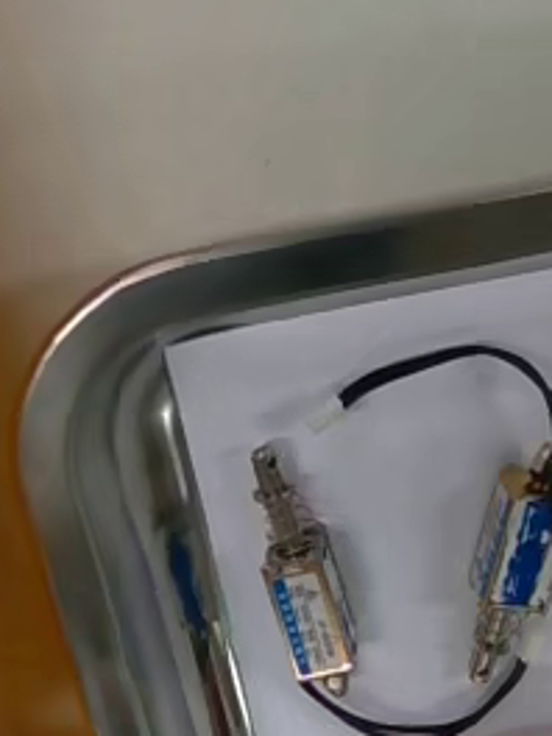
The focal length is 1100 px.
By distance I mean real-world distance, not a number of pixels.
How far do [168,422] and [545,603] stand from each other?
9.6cm

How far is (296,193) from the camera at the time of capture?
0.738 ft

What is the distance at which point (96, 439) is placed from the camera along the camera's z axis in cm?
21.3

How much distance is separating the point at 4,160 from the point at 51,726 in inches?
5.07

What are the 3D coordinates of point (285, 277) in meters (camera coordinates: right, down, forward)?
(0.002, -0.016, 0.200)

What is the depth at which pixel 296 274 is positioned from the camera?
0.20 m

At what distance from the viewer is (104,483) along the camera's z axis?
0.714 feet

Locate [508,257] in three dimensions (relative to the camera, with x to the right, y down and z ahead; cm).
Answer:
(4.4, -2.1, 20.2)

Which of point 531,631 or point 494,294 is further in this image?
point 531,631

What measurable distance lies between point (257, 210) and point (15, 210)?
47mm

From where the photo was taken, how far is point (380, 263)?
7.89 inches

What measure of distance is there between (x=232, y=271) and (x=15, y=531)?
8.3cm

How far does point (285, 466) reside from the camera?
0.24 metres

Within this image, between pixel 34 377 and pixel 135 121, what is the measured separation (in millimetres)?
55

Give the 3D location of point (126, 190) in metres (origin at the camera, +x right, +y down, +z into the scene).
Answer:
(-0.029, -0.035, 0.223)

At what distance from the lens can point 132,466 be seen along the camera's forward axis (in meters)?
0.23

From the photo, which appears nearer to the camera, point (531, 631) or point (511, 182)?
point (511, 182)

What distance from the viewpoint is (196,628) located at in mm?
245

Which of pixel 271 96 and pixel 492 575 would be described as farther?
pixel 492 575

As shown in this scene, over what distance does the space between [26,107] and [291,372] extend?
0.242 feet

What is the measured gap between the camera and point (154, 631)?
23.3cm
